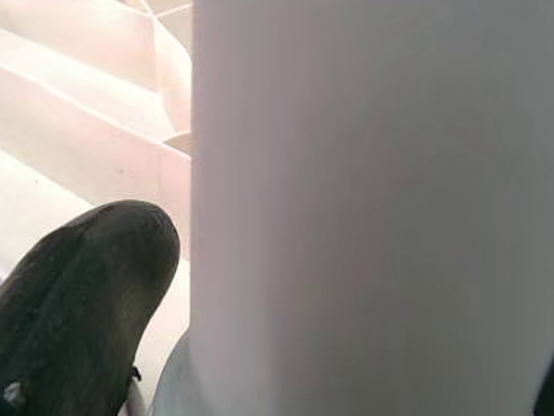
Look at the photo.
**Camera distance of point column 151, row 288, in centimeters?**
7.3 centimeters

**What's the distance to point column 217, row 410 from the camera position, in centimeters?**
7.3 centimeters

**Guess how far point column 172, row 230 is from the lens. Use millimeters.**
82 millimeters

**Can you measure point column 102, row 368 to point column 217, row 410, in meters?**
0.015 meters

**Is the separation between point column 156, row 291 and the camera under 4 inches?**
yes

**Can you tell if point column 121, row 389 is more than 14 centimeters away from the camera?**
no

